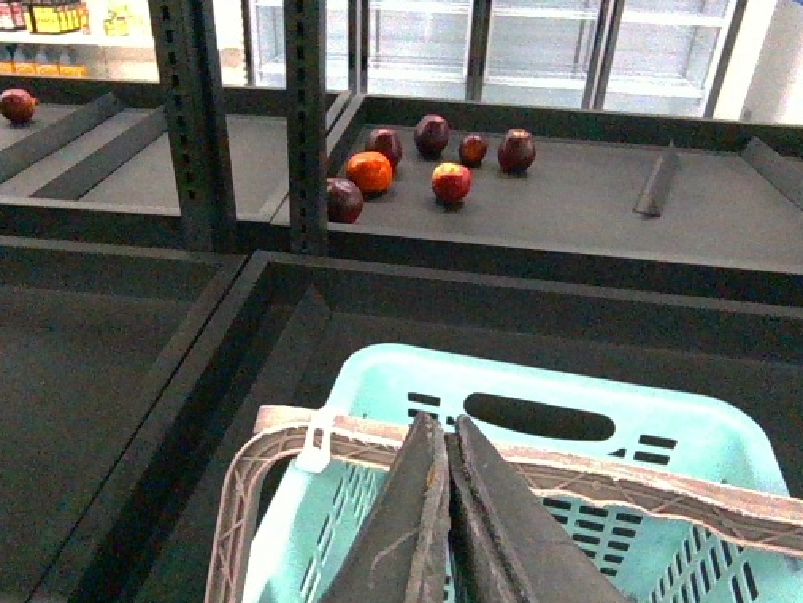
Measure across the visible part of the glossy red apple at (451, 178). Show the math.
Real size ≈ 7.7 cm
Edge pixels: (451, 164), (451, 203)
Apparent size = 203 − 164 = 39 px
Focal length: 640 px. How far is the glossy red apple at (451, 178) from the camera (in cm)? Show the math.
Distance = focal length × real size / apparent size = 640 × 7.7 / 39 = 126.4 cm
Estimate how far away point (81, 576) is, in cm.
45.2
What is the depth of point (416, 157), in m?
1.43
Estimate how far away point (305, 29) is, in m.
0.71
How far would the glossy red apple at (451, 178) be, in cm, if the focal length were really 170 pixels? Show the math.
Distance = focal length × real size / apparent size = 170 × 7.7 / 39 = 33.6 cm
